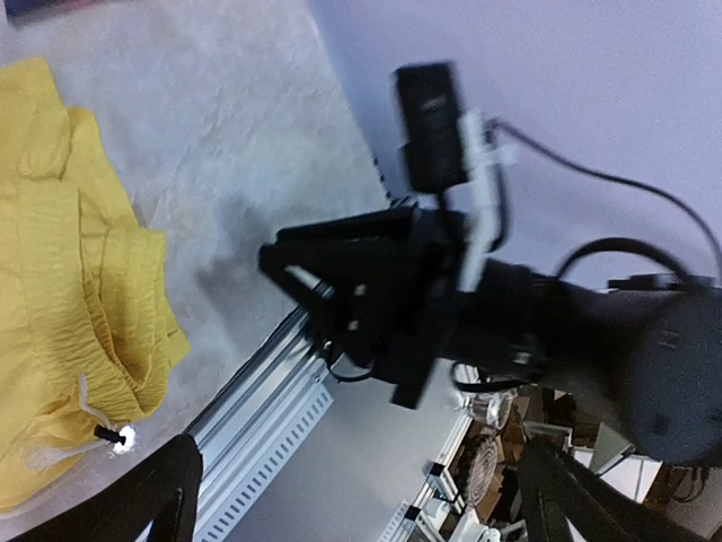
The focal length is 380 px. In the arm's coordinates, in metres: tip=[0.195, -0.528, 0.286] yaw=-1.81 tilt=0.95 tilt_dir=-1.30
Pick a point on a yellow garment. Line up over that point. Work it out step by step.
Yellow garment: at (86, 311)
Spot straight below the gripper: (104, 326)
Gap right in the image ≈ -0.024 m
Gap up in the image ≈ 0.020 m
Image right, in the arm's axes = (cos(yaw), sin(yaw)) = (cos(-1.81), sin(-1.81)) = (-0.237, -0.972)
Image up, in the arm's axes = (-sin(yaw), cos(yaw)) = (0.972, -0.237)
Move = gap right × image right + gap up × image up = -0.024 × (-0.237, -0.972) + 0.020 × (0.972, -0.237) = (0.025, 0.019) m
New position = tip + move = (0.195, -0.528) + (0.025, 0.019) = (0.220, -0.509) m
Distance to move = √(0.025² + 0.019²) = 0.031 m
Already lined up (within 0.02 m)? 0.031 ≥ 0.02, so no
